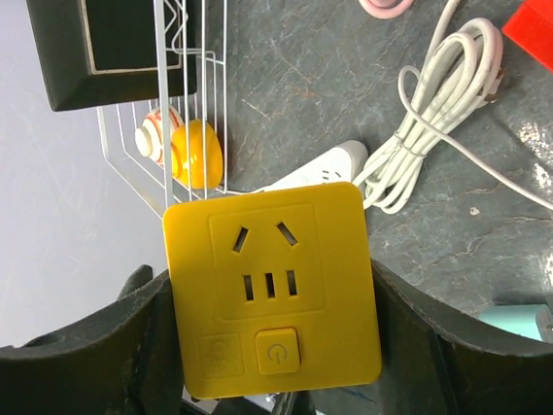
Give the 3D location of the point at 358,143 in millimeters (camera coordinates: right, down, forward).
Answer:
(78, -61, 362)

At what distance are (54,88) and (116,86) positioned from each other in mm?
68

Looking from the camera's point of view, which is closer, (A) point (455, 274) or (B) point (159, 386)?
(B) point (159, 386)

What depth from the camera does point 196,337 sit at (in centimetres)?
11.1

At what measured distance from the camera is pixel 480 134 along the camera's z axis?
281 mm

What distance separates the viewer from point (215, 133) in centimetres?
56.3

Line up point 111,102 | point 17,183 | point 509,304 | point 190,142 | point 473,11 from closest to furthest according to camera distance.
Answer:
point 473,11 < point 509,304 < point 111,102 < point 190,142 < point 17,183

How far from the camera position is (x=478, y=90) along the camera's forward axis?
0.799 ft

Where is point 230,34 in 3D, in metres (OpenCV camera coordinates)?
(-0.061, -0.232, 0.510)

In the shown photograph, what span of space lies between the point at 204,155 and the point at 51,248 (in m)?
0.424

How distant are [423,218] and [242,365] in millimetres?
271

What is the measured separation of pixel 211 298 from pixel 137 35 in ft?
1.468

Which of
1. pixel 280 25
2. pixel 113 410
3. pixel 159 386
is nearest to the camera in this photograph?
pixel 113 410

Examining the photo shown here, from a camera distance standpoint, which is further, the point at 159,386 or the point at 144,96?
the point at 144,96

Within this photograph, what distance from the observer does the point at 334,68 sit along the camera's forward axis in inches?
14.97

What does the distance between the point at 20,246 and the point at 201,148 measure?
44.0 centimetres

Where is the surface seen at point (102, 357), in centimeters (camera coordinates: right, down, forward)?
(-3.1, 2.7, 6.7)

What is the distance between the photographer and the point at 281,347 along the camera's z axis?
4.24 inches

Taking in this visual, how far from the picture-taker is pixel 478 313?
0.316 meters

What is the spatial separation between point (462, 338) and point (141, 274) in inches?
6.37

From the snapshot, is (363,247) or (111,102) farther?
(111,102)

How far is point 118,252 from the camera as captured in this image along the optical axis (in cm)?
81.0

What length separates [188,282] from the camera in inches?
4.38
